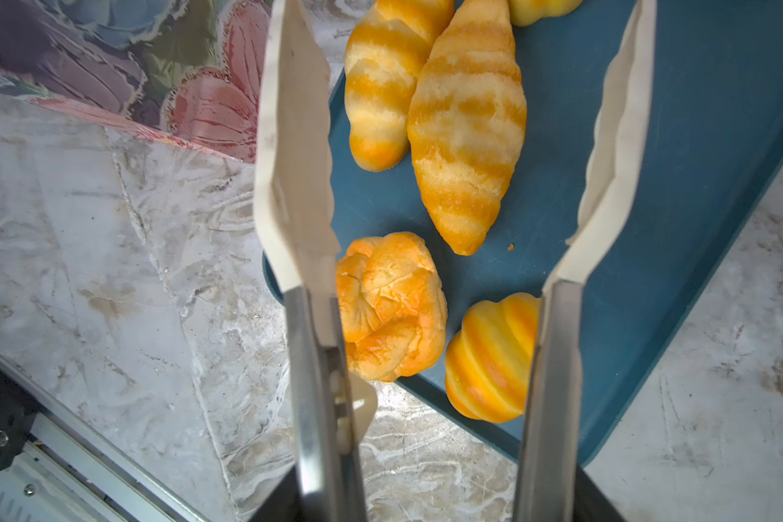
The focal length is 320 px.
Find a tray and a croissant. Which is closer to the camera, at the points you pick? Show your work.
Tray: pixel (756, 43), depth: about 19.4 cm
Croissant: pixel (468, 105), depth: about 16.6 cm
Compare the depths: 16.6 < 19.4
Closer: croissant
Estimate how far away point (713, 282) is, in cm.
20.8
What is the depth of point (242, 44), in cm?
19.0
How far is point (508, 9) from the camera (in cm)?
18.4
